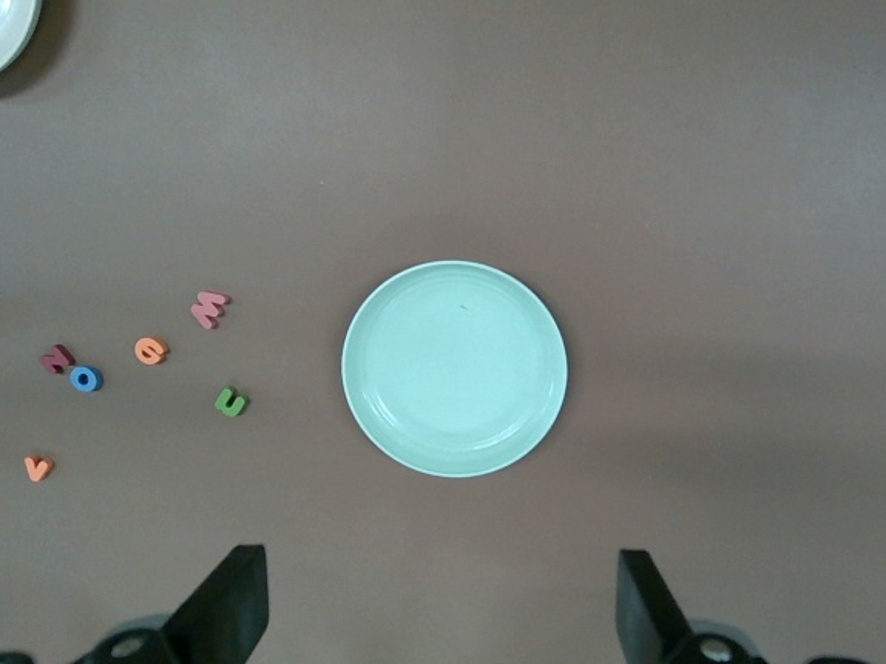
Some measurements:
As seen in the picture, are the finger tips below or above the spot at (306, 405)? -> below
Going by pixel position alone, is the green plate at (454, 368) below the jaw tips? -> no
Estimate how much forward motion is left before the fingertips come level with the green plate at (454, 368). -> 385 millimeters
